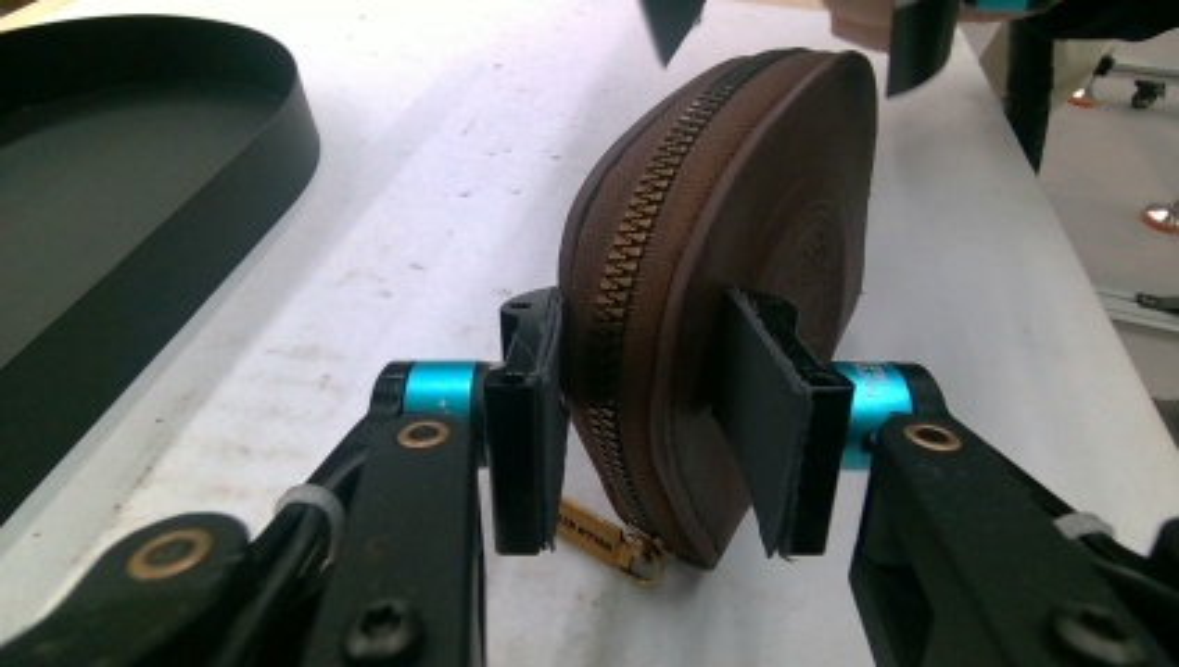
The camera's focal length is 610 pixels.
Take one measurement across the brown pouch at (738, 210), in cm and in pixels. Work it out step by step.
Physical size ≈ 8.2 cm
Edge pixels: (598, 470), (823, 54)
Size in pixels = √((823 - 598)² + (470 - 54)²) = 473 px
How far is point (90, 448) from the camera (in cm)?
15.5
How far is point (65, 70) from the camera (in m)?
0.262
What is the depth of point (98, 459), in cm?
15.3
